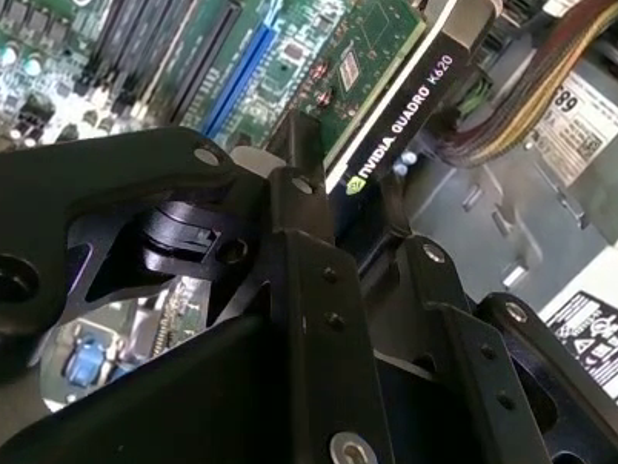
Operator: Taking depth into account, what's the distance between the spot at (432, 43) and the spot at (498, 407)? Use a full sentence.
Robot: The 3D distance between the spot at (432, 43) and the spot at (498, 407) comes to 7.0 centimetres.
Operator: Would you say the spot at (595, 315) is behind the spot at (432, 43), depth-wise, from the camera's view?
Robot: Yep
Operator: Is the spot at (498, 407) more remote from the camera than the spot at (16, 337)?
Robot: Yep
Operator: From the viewpoint of this shot, is the spot at (146, 344) under 19 centimetres away?
Robot: Nope
Operator: Please give distance of the spot at (16, 337) from the spot at (228, 300). Use a full sentence.
Robot: The distance of the spot at (16, 337) from the spot at (228, 300) is about 5.5 centimetres.
Operator: Distance of the spot at (251, 177) from the lens? Use a full sentence.
Robot: Looking through the camera, the spot at (251, 177) is about 12.3 centimetres away.
Operator: Find the distance between the spot at (228, 300) and the camera. Use a full sentence.
Robot: From where the picture was taken, the spot at (228, 300) is about 11.6 centimetres away.
